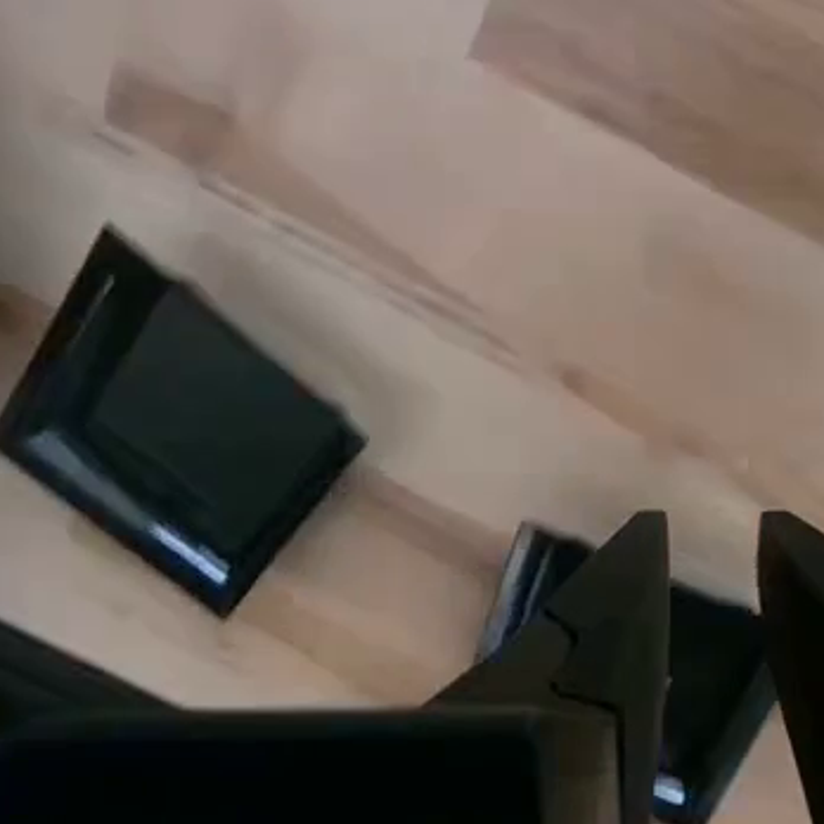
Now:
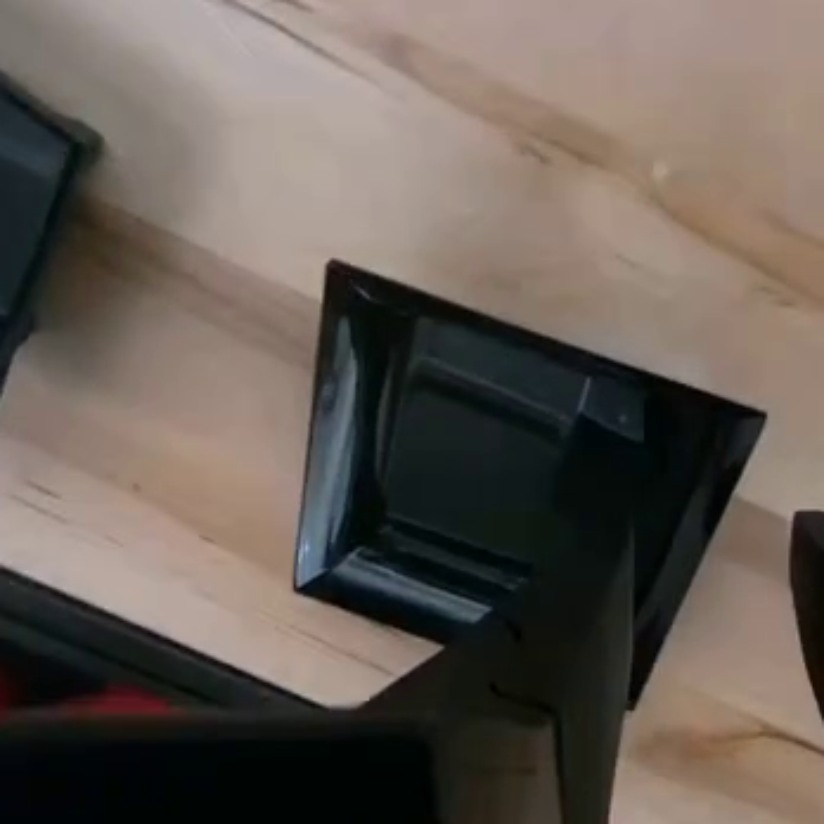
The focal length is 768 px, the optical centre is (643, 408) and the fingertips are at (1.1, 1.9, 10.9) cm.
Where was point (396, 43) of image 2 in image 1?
[570, 372]
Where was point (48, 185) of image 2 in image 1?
[310, 449]
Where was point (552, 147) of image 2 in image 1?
[669, 443]
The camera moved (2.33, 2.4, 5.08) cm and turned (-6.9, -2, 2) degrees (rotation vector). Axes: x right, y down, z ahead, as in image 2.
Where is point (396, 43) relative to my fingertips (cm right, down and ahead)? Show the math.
In image 1: (570, 372)
Lens distortion: small
Corrected for the turn = (570, 372) rotated by (6.9, 2, -2) degrees = (593, 281)
Parallax in y = 281 - 43 = 238 px
Pixels from centre = 281 - 408 = -127 px
Depth = (focal length * move down - pixels from centre * move ahead) / parallax = (768 * 2.4 - (-127) * 5.08) / 238 = (1843.2 - (-645.16)) / 238 = 2488.36 / 238 = 10.5 cm
Right of the camera = (x - centre x) * depth / focal length = (396 - 643) * 10.5 / 768 = -3.4 cm
Down from the camera = (y - centre y) * depth / focal length = (43 - 408) * 10.5 / 768 = -5.0 cm
From the fingertips = (right, down, depth) - fingertips = (-3.4, -5.0, 10.5) - (1.1, 1.9, 10.9) = (-4.5, -6.9, -0.4) cm
Is that point where the fingertips would close? no
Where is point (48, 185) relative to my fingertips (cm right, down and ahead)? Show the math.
In image 1: (310, 449)
Lens distortion: small
Corrected for the turn = (310, 449) rotated by (6.9, 2, -2) degrees = (341, 367)
Parallax in x = 341 - 48 = 293 px
Pixels from centre = 341 - 643 = -302 px
Depth = (focal length * move right - pixels from centre * move ahead) / parallax = (768 * 2.33 - (-302) * 5.08) / 293 = (1789.44 - (-1534.16)) / 293 = 3323.6 / 293 = 11.3 cm
Right of the camera = (x - centre x) * depth / focal length = (48 - 643) * 11.3 / 768 = -8.8 cm
Down from the camera = (y - centre y) * depth / focal length = (185 - 408) * 11.3 / 768 = -3.3 cm
From the fingertips = (right, down, depth) - fingertips = (-8.8, -3.3, 11.3) - (1.1, 1.9, 10.9) = (-9.9, -5.2, 0.4) cm
Is that point where the fingertips would close? no
